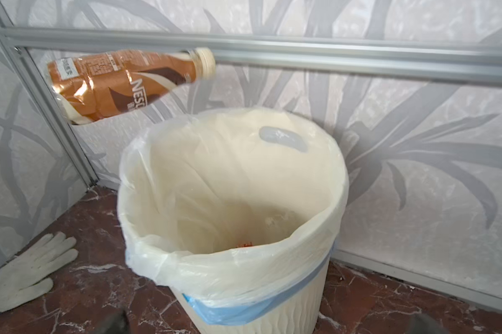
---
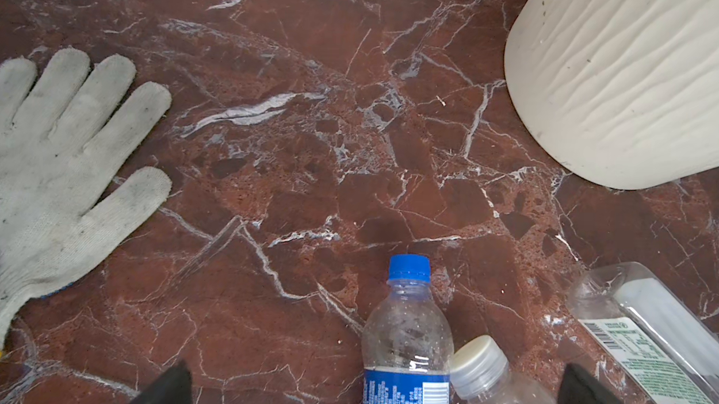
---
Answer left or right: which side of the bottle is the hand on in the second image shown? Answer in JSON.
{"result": "left"}
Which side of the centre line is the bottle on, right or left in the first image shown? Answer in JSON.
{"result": "left"}
